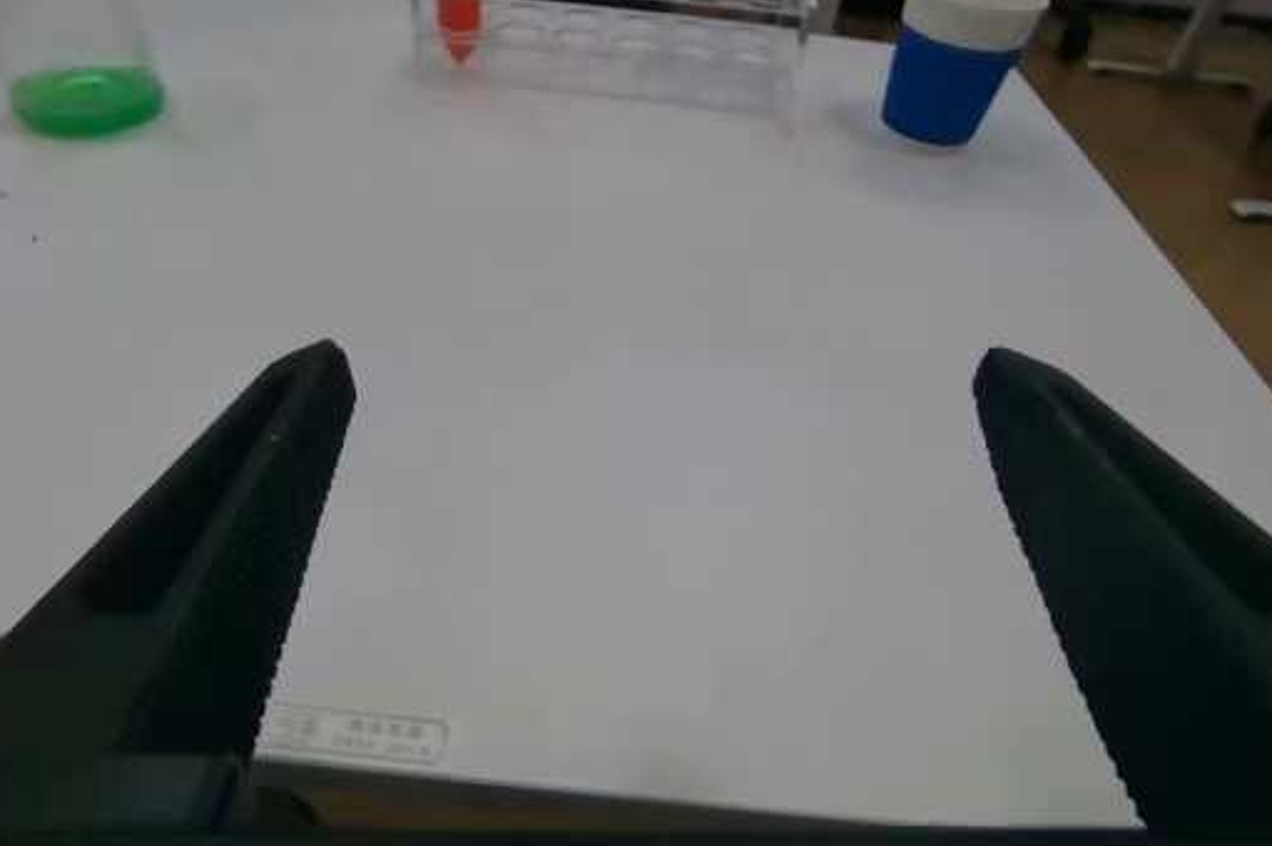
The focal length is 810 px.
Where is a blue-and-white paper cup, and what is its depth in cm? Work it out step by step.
Location: (972, 8)
Edges: (900, 45), (1010, 67)
Apparent span = √((1010 - 900)² + (67 - 45)²) = 112 px
Real span ≈ 6.2 cm
Distance = focal length × real span / apparent span = 810 × 6.2 / 112 = 44.8 cm
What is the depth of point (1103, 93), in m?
2.514
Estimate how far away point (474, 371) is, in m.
0.322
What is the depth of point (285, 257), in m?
0.364
